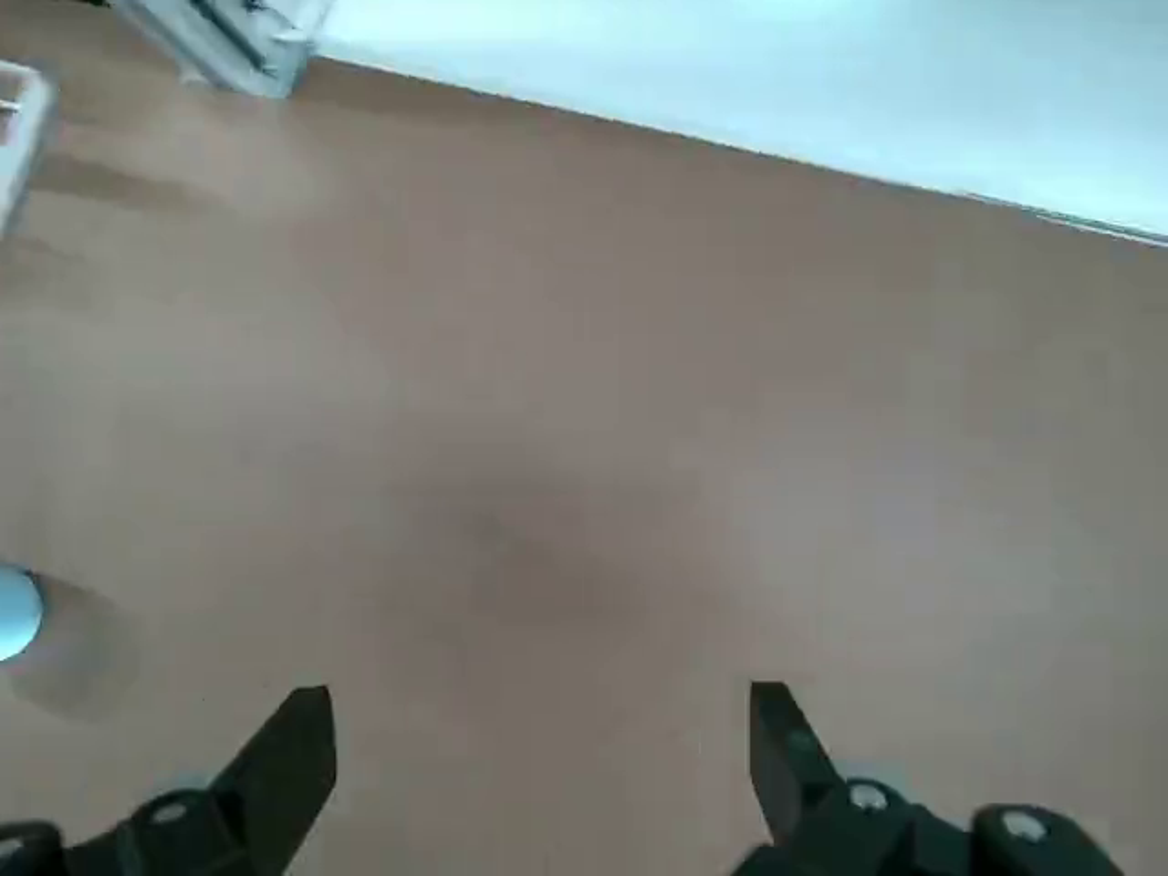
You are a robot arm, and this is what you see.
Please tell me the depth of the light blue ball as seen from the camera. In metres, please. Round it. 0.43 meters
